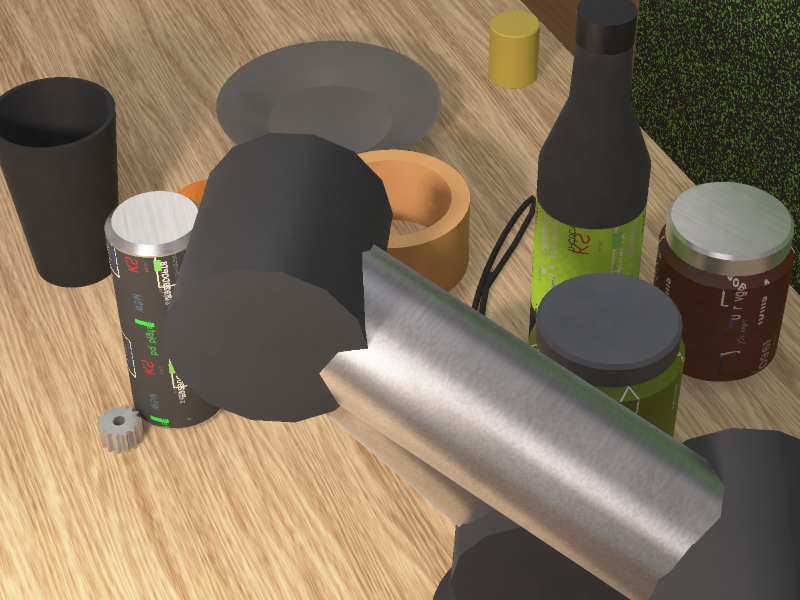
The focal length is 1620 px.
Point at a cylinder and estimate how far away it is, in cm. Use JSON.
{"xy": [513, 49], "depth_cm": 114.1}
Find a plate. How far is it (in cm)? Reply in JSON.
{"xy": [331, 96], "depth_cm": 115.2}
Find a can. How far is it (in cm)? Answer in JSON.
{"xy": [144, 300], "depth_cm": 84.4}
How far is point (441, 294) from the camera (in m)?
0.625
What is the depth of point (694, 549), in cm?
58.2
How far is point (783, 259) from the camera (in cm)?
88.8
